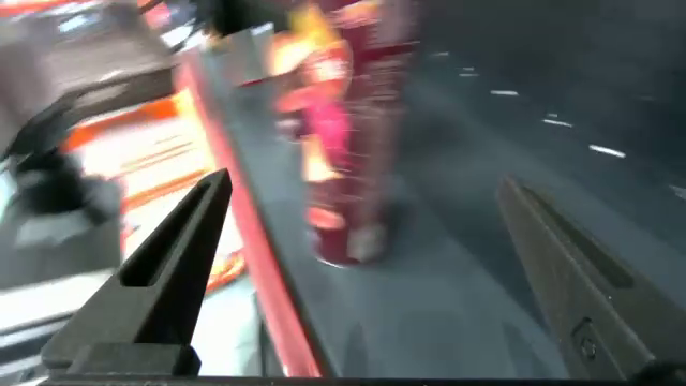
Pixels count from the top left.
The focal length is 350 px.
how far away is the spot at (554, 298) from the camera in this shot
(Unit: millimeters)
92 mm
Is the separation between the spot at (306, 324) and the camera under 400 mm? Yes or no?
yes
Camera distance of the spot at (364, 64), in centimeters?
19.0 cm
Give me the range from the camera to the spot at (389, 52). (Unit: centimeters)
18.5 cm
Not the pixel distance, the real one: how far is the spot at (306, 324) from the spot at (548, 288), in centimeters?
19.4 cm
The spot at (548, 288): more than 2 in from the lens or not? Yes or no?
yes
